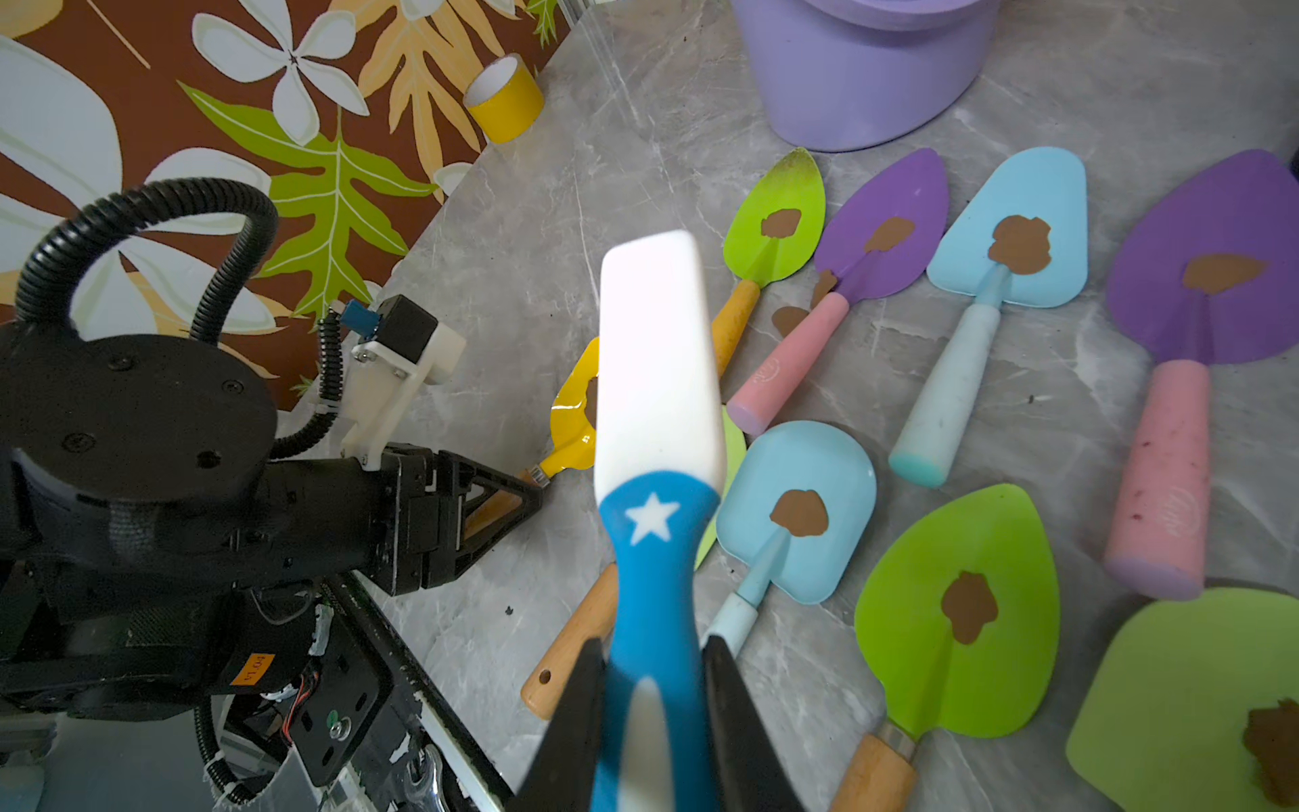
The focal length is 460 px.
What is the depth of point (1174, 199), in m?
0.23
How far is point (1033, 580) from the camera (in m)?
0.20
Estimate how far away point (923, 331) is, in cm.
26.9
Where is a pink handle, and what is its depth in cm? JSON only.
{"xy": [1161, 514], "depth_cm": 17.1}
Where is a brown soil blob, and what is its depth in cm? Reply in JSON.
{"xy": [967, 599], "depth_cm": 20.7}
